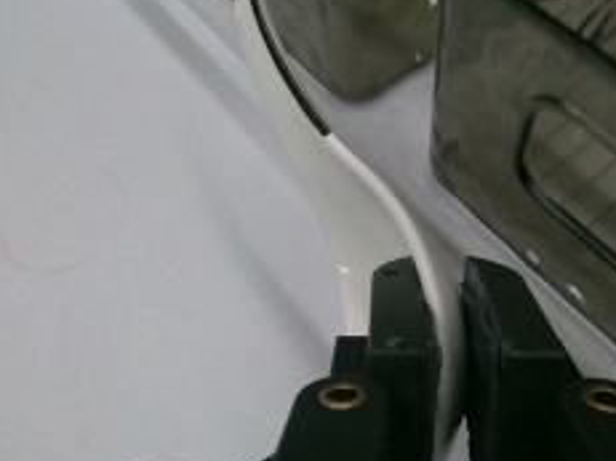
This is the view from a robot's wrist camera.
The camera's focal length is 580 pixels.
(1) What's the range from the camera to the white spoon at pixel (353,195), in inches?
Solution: 4.7 in
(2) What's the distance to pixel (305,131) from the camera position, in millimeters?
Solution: 128 mm
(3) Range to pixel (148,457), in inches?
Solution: 5.9 in
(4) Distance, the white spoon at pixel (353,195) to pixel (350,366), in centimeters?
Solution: 4.4 cm
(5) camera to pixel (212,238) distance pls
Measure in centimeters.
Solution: 17.9 cm
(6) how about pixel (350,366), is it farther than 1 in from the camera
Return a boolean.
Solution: true
